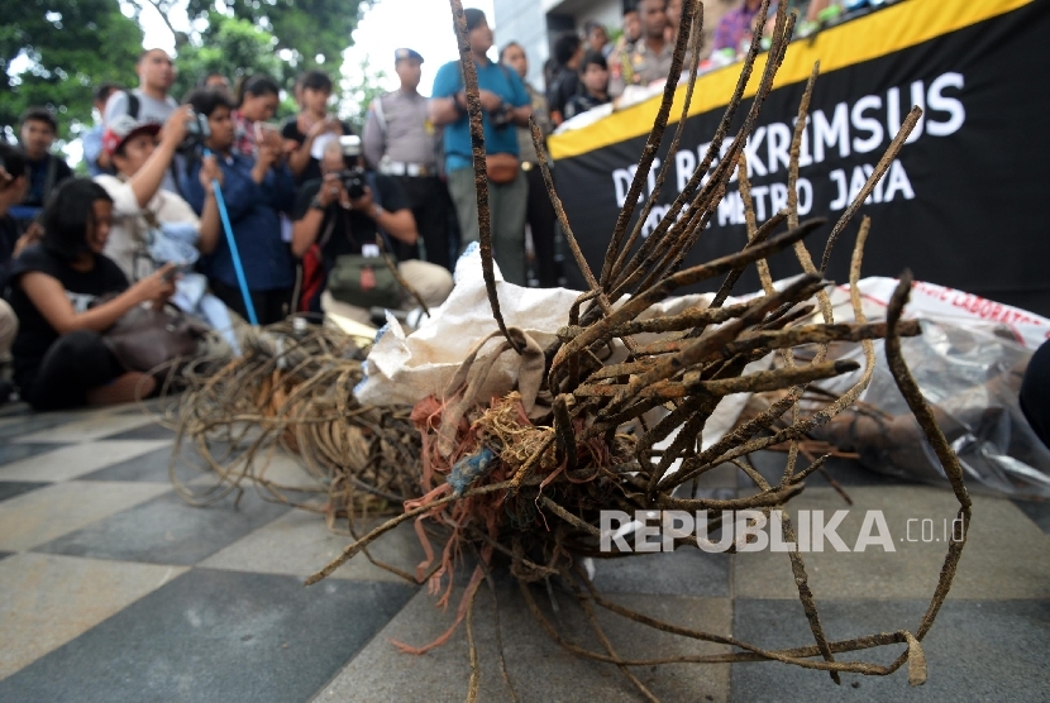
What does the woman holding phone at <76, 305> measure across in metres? 0.54
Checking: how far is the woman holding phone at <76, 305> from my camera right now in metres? 2.75
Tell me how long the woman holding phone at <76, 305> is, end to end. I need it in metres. 0.81
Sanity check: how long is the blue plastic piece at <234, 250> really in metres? 0.69
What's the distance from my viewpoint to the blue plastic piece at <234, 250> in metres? 2.86
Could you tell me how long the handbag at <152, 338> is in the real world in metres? 0.37
